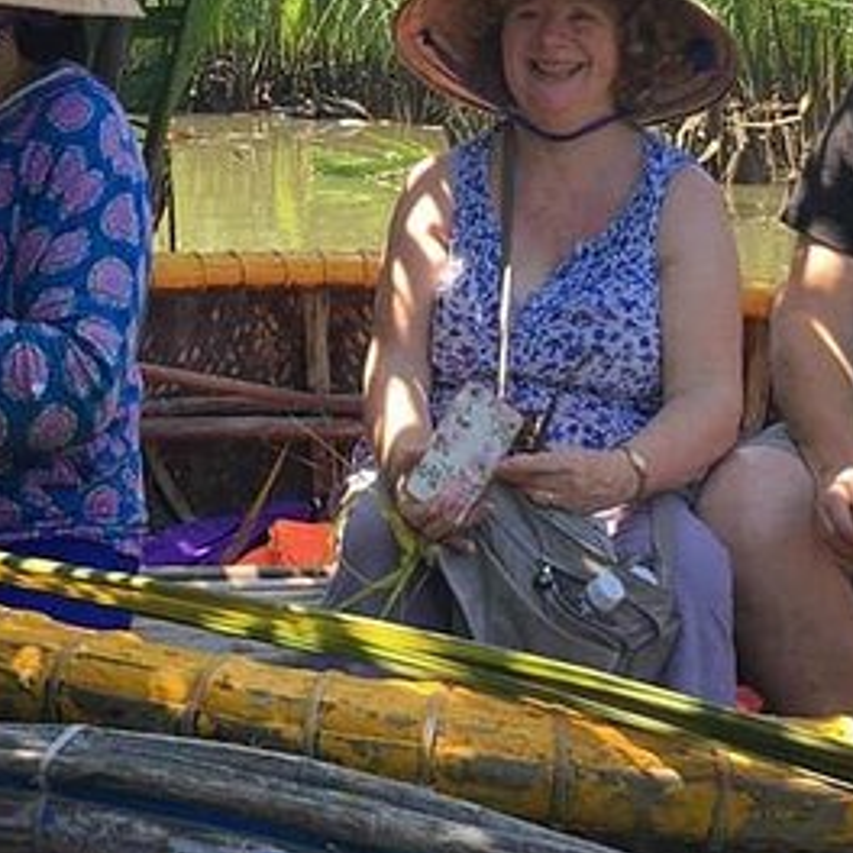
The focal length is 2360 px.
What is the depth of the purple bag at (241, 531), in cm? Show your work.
Edge pixels: (144, 554), (318, 516)
True span ≈ 29.6 cm
Span in the image = √((318 - 144)² + (554 - 516)²) = 178 px
Depth = focal length × true span / span in the image = 2360 × 29.6 / 178 = 392.4 cm
